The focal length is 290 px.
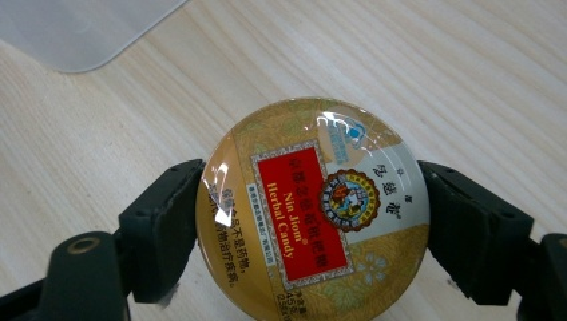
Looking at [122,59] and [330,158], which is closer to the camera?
[330,158]

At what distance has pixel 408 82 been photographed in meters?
0.15

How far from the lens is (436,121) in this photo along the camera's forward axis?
0.15 m

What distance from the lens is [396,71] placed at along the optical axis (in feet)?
0.50

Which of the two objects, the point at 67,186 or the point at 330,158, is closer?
the point at 330,158

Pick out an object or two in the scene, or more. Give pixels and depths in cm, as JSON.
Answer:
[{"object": "round candy tin", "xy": [310, 211], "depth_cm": 7.9}]

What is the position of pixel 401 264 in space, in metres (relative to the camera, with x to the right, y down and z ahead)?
(0.032, 0.028, 0.077)

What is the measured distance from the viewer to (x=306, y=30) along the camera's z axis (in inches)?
6.14

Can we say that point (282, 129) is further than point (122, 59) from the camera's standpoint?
No

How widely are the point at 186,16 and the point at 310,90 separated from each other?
0.08 m

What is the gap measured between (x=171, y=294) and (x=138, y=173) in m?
0.06

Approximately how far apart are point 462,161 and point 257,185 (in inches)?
4.53

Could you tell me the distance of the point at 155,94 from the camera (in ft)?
0.49

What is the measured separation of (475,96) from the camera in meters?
0.15

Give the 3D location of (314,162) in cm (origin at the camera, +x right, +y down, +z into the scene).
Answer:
(0.9, 0.1, 8.0)

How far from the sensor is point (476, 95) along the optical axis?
150 millimetres

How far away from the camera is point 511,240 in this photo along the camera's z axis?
0.06 meters

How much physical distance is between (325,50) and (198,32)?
0.07 metres
